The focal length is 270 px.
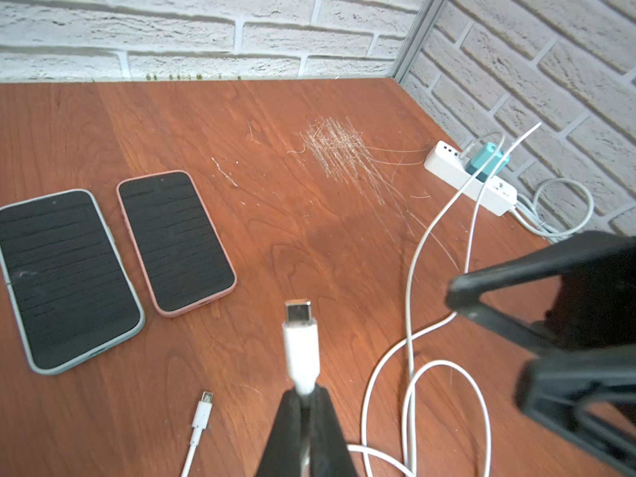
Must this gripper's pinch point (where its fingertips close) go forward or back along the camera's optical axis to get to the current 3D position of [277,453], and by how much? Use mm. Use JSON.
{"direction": "back", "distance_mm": 31}

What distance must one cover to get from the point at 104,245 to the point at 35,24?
287mm

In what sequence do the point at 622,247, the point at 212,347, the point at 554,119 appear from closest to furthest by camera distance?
the point at 622,247 < the point at 212,347 < the point at 554,119

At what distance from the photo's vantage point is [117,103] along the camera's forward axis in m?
0.34

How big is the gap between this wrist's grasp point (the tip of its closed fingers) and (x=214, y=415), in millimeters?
153

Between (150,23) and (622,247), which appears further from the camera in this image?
(150,23)

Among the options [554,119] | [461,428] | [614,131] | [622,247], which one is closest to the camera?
[622,247]

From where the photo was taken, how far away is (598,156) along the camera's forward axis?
472mm

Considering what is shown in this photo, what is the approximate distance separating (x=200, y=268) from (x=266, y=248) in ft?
0.24

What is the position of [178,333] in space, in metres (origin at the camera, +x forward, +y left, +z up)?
(0.223, 0.120, -0.076)

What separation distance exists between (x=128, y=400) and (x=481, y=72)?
0.74 m

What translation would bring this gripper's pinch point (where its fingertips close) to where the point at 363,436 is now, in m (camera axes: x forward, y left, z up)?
(0.133, -0.042, -0.106)

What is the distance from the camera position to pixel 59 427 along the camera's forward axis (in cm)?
17.0

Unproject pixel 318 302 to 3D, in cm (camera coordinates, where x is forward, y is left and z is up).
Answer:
(28.1, 0.0, -6.3)

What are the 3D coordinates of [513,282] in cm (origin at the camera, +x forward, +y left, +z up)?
(13.1, -9.3, -2.0)

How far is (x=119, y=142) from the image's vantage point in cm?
30.6

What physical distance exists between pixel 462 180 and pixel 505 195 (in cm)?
7.4

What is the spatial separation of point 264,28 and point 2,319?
0.49 meters

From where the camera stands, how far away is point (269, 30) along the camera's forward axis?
17.94 inches

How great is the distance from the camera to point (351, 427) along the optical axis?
0.23 meters

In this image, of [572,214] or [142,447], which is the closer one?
[142,447]

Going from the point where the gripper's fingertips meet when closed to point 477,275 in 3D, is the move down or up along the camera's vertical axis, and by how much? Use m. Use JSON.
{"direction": "up", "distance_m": 0.035}

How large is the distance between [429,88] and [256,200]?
0.56 metres

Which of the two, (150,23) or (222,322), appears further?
(150,23)

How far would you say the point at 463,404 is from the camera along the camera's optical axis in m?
0.27

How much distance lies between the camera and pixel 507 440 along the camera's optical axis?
0.886 ft

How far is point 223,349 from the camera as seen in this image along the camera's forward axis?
0.23 metres
